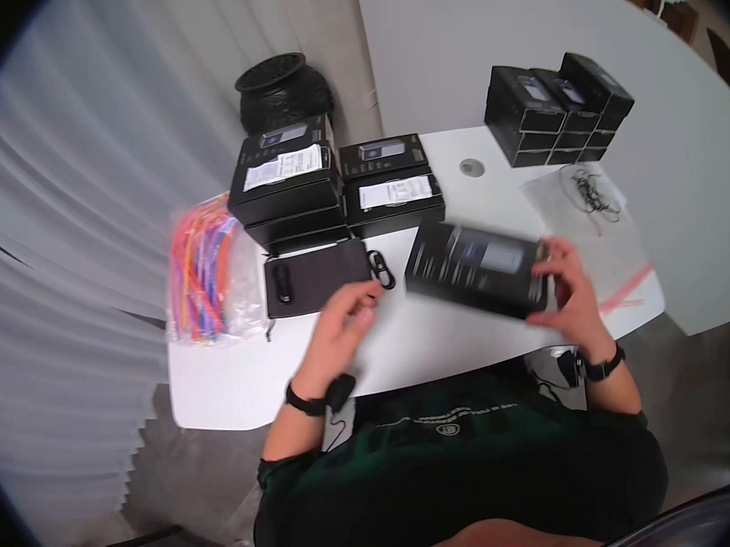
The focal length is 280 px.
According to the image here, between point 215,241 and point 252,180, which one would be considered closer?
point 252,180

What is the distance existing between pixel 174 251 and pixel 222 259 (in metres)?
0.130

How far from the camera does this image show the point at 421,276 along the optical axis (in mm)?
337

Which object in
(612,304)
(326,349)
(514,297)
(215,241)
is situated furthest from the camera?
(215,241)

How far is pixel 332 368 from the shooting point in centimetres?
34.2

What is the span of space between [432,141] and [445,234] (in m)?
0.396

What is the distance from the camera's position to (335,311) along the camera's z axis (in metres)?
0.350

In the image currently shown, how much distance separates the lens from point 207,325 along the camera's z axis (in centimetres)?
51.7

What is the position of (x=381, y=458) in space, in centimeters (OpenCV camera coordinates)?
(1.6, 19.7, 25.2)

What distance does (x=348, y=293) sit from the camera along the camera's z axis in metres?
0.361

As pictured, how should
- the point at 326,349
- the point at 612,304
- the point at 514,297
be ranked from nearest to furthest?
1. the point at 514,297
2. the point at 326,349
3. the point at 612,304

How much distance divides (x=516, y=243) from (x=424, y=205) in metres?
0.206

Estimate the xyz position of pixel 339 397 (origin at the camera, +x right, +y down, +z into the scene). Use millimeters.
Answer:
(-40, 186, 395)

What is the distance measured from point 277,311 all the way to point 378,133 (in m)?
1.337

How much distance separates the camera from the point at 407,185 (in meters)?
0.506

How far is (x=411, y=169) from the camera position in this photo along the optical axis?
0.526 metres

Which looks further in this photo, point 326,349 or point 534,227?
point 534,227

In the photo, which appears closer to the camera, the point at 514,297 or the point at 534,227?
the point at 514,297

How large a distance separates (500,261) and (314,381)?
0.284 metres

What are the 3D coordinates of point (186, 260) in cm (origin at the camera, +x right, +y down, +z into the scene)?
(-39.4, -3.0, 53.0)

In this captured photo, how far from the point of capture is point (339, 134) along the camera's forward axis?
1.289 meters

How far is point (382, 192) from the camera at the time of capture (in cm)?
50.8

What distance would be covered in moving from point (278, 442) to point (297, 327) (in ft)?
0.716
